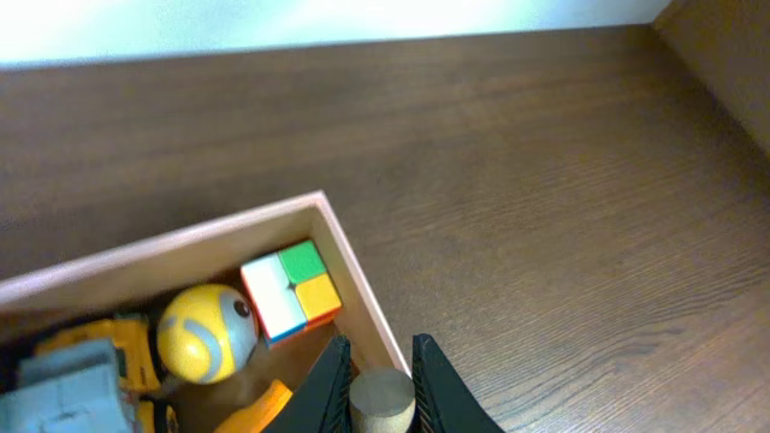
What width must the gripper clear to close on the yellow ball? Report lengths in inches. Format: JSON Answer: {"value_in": 2.1}
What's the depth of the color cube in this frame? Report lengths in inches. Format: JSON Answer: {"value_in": 9.9}
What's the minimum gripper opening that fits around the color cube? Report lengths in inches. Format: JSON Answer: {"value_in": 1.9}
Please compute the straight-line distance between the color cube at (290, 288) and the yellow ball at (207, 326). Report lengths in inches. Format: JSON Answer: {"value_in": 2.1}
